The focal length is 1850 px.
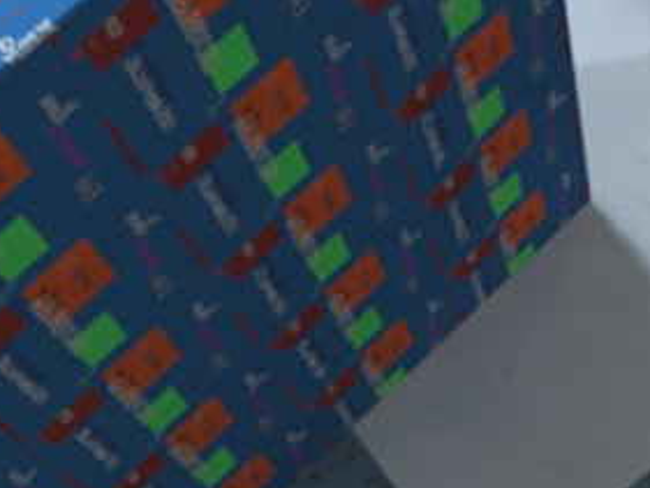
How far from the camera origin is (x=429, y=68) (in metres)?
0.44

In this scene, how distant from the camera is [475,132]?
490mm

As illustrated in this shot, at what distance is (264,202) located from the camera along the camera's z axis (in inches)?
16.95

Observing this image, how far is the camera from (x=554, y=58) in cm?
49.3

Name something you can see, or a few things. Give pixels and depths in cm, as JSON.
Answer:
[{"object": "box", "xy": [139, 72], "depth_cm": 35.5}]

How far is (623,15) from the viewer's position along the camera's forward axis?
0.62 meters

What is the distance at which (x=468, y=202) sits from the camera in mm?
520
